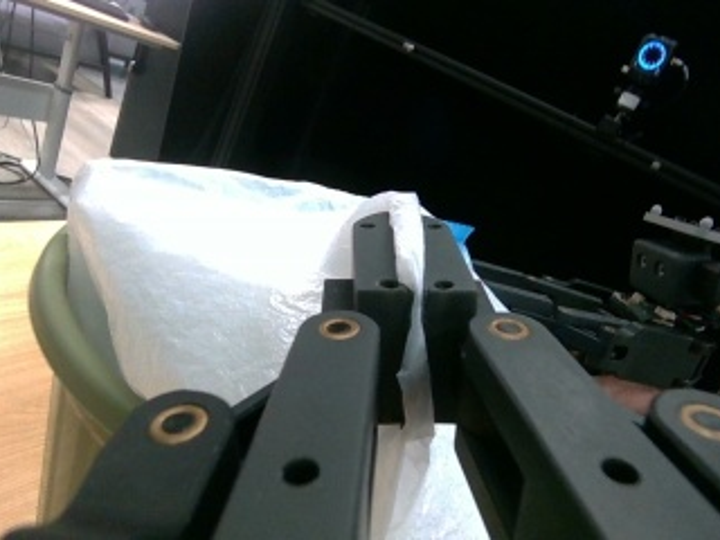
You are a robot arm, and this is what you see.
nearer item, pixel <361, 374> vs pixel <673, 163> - pixel <361, 374>
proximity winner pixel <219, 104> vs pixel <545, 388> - pixel <545, 388>
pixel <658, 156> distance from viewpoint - 41.3 inches
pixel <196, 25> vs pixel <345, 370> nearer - pixel <345, 370>
